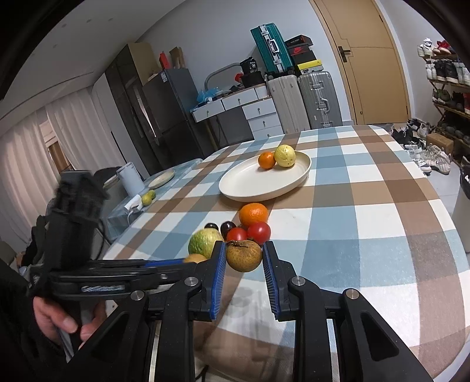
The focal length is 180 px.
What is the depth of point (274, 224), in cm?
26.1
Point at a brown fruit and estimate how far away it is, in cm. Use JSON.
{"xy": [243, 255], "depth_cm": 12.3}
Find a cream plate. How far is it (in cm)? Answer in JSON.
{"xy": [247, 182], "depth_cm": 40.2}
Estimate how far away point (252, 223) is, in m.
0.247
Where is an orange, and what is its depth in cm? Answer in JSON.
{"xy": [253, 212], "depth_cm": 24.8}
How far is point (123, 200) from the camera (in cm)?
116.1
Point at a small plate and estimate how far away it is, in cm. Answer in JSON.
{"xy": [165, 177], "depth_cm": 108.9}
